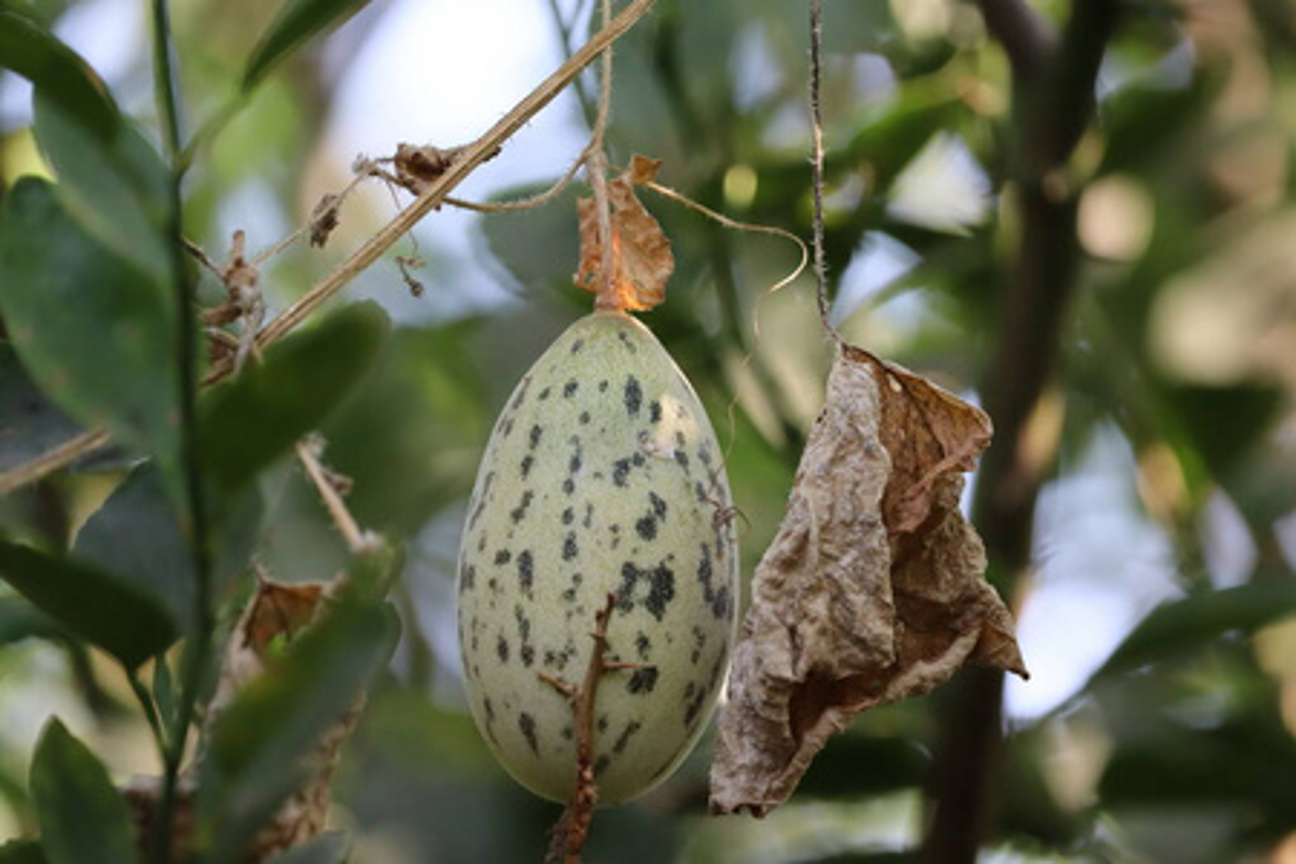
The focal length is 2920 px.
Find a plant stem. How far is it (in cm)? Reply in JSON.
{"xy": [151, 712], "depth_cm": 35.3}
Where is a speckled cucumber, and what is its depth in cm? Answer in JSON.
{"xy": [586, 542], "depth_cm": 39.5}
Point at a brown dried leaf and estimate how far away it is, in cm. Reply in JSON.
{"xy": [862, 583], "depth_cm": 39.3}
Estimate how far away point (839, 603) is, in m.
0.393
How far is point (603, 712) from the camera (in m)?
0.396
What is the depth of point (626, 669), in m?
0.396
